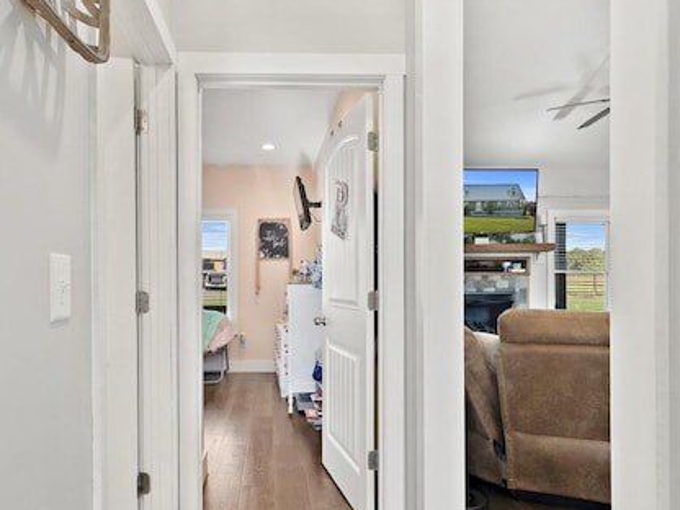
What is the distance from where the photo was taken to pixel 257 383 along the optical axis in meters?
5.44

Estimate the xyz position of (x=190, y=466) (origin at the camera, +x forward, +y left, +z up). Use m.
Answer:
(1.94, 0.59, -0.84)

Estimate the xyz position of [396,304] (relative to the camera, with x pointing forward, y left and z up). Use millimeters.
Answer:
(2132, -222, -207)

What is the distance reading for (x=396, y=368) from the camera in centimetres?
211

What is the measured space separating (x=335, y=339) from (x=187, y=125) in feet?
4.40

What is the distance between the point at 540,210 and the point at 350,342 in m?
4.32

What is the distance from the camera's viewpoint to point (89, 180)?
3.55 ft

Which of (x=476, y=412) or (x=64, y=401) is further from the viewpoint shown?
(x=476, y=412)

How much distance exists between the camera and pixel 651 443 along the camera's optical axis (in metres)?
0.78

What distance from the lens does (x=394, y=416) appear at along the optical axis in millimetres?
2100

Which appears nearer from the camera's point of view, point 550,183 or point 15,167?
point 15,167

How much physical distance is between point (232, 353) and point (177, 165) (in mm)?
4485

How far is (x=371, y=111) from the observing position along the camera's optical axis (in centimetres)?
233

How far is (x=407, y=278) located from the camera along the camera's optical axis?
2093 millimetres

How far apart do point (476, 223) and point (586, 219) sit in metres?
1.33

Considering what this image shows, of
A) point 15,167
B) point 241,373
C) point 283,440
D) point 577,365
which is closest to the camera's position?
point 15,167

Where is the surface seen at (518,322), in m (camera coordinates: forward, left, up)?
(2.51, -0.83, -0.32)

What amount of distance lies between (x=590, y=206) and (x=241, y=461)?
4983mm

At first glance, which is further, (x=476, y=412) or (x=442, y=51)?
(x=476, y=412)

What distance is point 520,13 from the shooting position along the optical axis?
3666mm

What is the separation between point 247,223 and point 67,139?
539cm

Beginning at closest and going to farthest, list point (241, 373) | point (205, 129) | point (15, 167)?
point (15, 167)
point (205, 129)
point (241, 373)

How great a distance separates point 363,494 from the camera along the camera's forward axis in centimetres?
224
